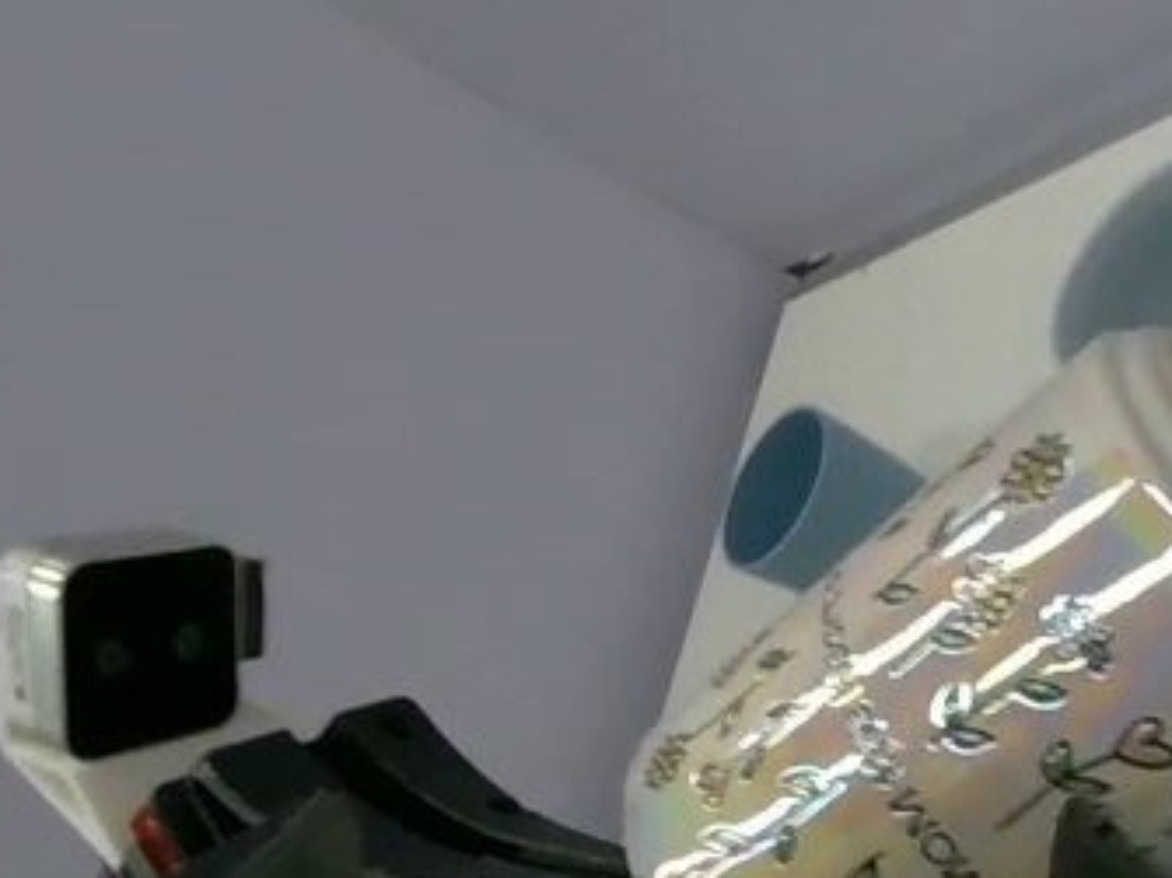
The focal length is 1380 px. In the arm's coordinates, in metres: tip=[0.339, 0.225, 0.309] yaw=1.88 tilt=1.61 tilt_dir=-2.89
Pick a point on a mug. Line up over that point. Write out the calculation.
Mug: at (1145, 606)
Spot straight below the gripper: right of the image
Error right in the image ≈ 0.028 m, ignoring height (the point only appears left of the landing spot because of the viewpoint)
Error up in the image ≈ 0.035 m
Image right, in the arm's axes = (cos(yaw), sin(yaw)) = (cos(1.88), sin(1.88)) = (-0.304, 0.953)
Image up, in the arm's axes = (-sin(yaw), cos(yaw)) = (-0.953, -0.304)
Move = error right * image right + error up * image up = 0.028 * (-0.304, 0.953) + 0.035 * (-0.953, -0.304) = (-0.042, 0.016) m
Target = tip + move = (0.339, 0.225) + (-0.042, 0.016) = (0.297, 0.241) m
Distance to move = sqrt((-0.042)^2 + 0.016^2) = 0.045 m
Lined up already (within 0.02 m)? 0.045 >= 0.02, so no
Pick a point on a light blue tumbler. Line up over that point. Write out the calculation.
Light blue tumbler: at (816, 484)
Spot straight below the gripper: right of the image
Error right in the image ≈ -0.177 m
Error up in the image ≈ 0.342 m
Image right, in the arm's axes = (cos(yaw), sin(yaw)) = (cos(1.88), sin(1.88)) = (-0.304, 0.953)
Image up, in the arm's axes = (-sin(yaw), cos(yaw)) = (-0.953, -0.304)
Move = error right * image right + error up * image up = -0.177 * (-0.304, 0.953) + 0.342 * (-0.953, -0.304) = (-0.272, -0.273) m
Target = tip + move = (0.339, 0.225) + (-0.272, -0.273) = (0.067, -0.048) m
Distance to move = sqrt((-0.272)^2 + (-0.273)^2) = 0.385 m
Lined up already (within 0.02 m)? 0.385 >= 0.02, so no
